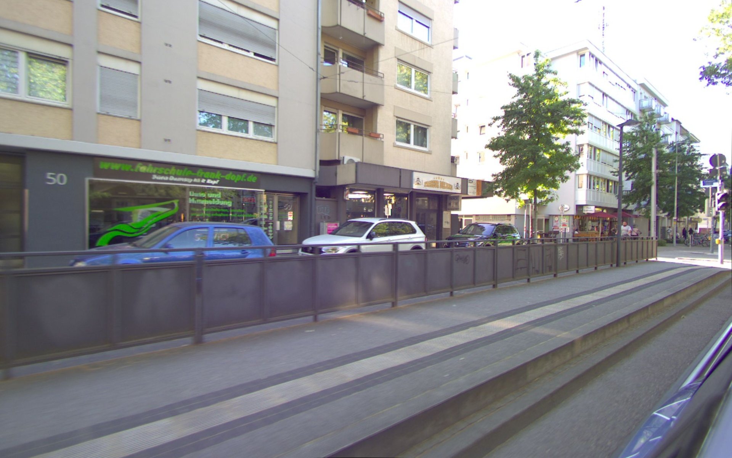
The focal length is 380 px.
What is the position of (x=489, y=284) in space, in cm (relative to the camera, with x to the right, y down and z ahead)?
(264, 118, 775)

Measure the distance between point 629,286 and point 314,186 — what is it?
10.9m

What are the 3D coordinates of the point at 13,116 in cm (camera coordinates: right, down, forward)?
(-875, -260, 953)

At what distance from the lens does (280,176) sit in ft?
47.4

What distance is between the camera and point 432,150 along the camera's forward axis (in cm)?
1993

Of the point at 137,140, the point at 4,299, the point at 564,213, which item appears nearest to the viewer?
the point at 4,299

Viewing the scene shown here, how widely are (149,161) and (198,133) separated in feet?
5.69

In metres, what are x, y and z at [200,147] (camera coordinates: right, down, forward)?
(-5.27, -2.43, 12.43)

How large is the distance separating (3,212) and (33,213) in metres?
1.29

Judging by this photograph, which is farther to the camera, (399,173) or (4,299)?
(399,173)

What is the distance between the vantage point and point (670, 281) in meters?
8.10

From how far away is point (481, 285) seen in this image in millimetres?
7543

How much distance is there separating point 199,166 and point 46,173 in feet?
13.0

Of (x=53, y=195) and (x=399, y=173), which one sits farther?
(x=399, y=173)

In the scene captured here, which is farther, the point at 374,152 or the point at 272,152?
the point at 374,152

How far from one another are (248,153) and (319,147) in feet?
10.4

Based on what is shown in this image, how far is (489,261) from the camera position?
24.2ft

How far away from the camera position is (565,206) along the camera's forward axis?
35004 mm

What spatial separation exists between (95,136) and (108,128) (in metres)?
0.45

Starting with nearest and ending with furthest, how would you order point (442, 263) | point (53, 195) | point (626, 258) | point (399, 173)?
point (442, 263)
point (53, 195)
point (626, 258)
point (399, 173)

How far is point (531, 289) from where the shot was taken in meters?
7.12

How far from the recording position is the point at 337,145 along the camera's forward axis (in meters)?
15.6

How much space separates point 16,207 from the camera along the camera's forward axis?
1047 centimetres
